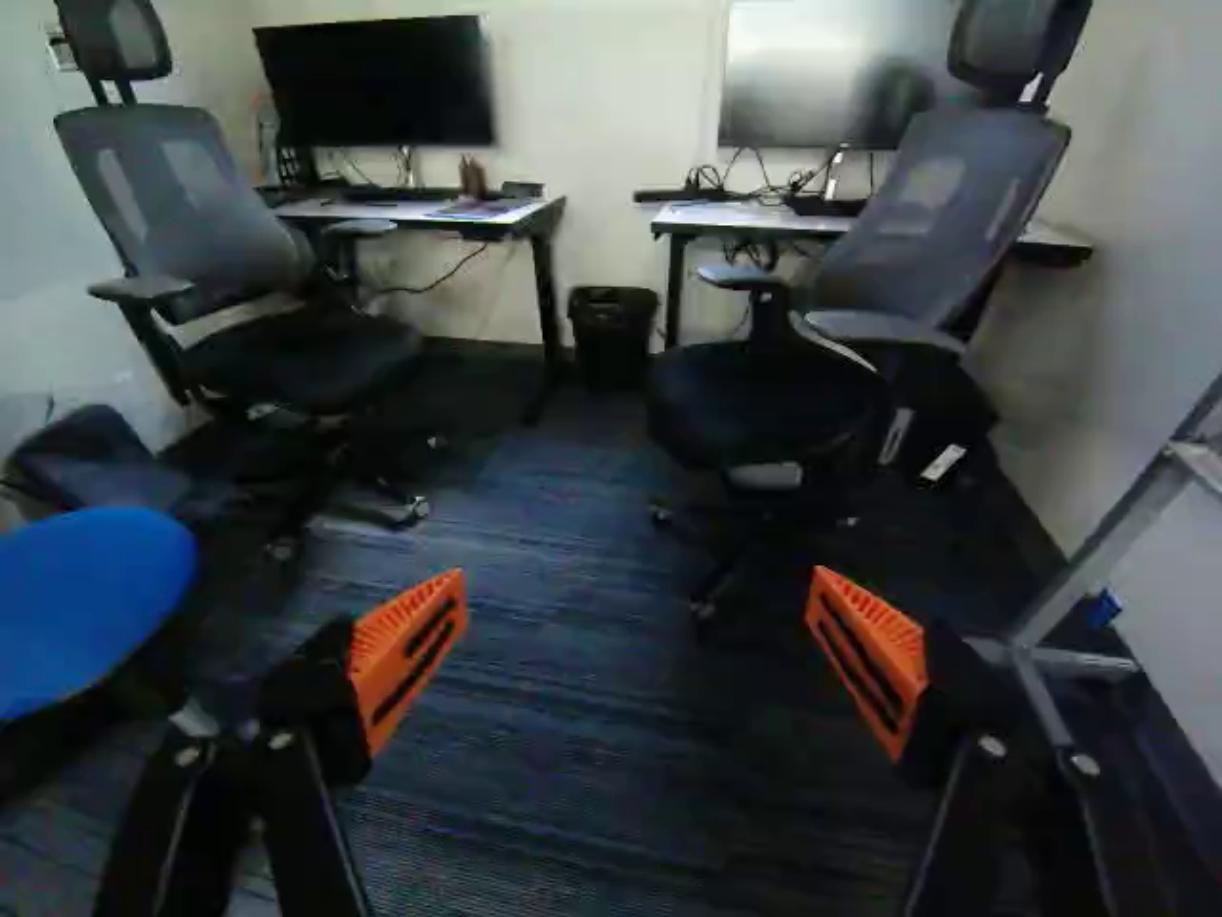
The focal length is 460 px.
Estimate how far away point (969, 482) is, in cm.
156.1
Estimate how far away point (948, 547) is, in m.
1.349
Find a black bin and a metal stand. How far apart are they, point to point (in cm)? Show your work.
Black bin: at (613, 341), depth ≈ 194.4 cm
Metal stand: at (1119, 537), depth ≈ 74.8 cm
Offset across the image ≈ 112.6 cm
Depth offset = 194.4 − 74.8 = 119.6 cm
Straight-line distance = √(offset across the image² + depth offset²) = √(112.6² + 119.6²) = 164.3 cm
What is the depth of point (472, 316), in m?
2.227
